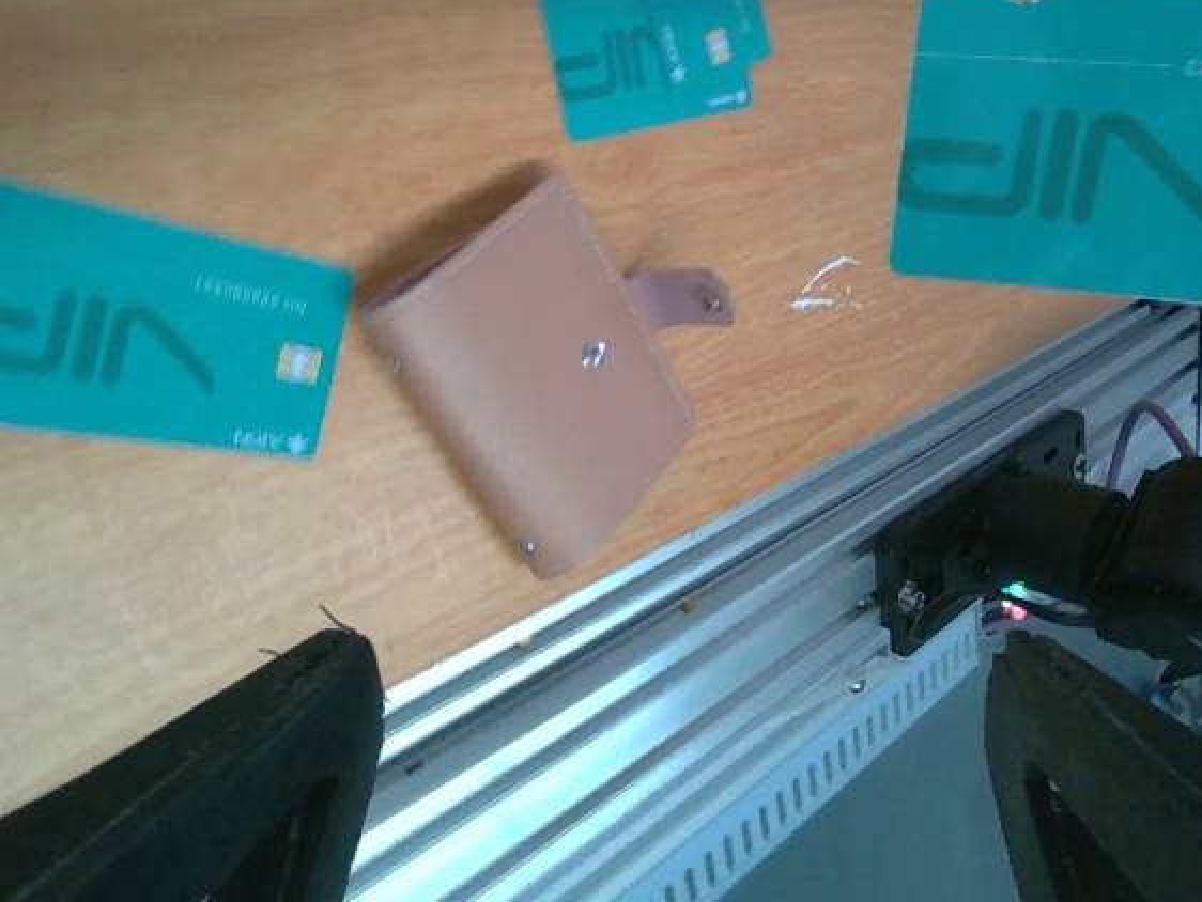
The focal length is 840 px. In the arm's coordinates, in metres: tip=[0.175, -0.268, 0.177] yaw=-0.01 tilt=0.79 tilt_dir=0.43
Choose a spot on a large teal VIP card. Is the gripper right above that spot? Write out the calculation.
Large teal VIP card: pixel (1108, 142)
Spot straight below the gripper: (255, 441)
Gap right in the image ≈ 0.101 m
Gap up in the image ≈ 0.069 m
Image right, in the arm's axes = (cos(yaw), sin(yaw)) = (cos(-0.01), sin(-0.01)) = (1.000, -0.010)
Image up, in the arm's axes = (-sin(yaw), cos(yaw)) = (0.010, 1.000)
Move = gap right * image right + gap up * image up = 0.101 * (1.000, -0.010) + 0.069 * (0.010, 1.000) = (0.102, 0.068) m
Target = tip + move = (0.175, -0.268) + (0.102, 0.068) = (0.277, -0.200) m
Length of the move = sqrt(0.102^2 + 0.068^2) = 0.123 m
Lined up (within 0.02 m)? 0.123 >= 0.02, so no
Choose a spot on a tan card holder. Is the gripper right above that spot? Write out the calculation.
Tan card holder: pixel (520, 340)
Spot straight below the gripper: (255, 441)
Gap right in the image ≈ 0.069 m
Gap up in the image ≈ 0.024 m
Image right, in the arm's axes = (cos(yaw), sin(yaw)) = (cos(-0.01), sin(-0.01)) = (1.000, -0.010)
Image up, in the arm's axes = (-sin(yaw), cos(yaw)) = (0.010, 1.000)
Move = gap right * image right + gap up * image up = 0.069 * (1.000, -0.010) + 0.024 * (0.010, 1.000) = (0.069, 0.023) m
Target = tip + move = (0.175, -0.268) + (0.069, 0.023) = (0.244, -0.245) m
Length of the move = sqrt(0.069^2 + 0.023^2) = 0.073 m
Lined up (within 0.02 m)? 0.073 >= 0.02, so no
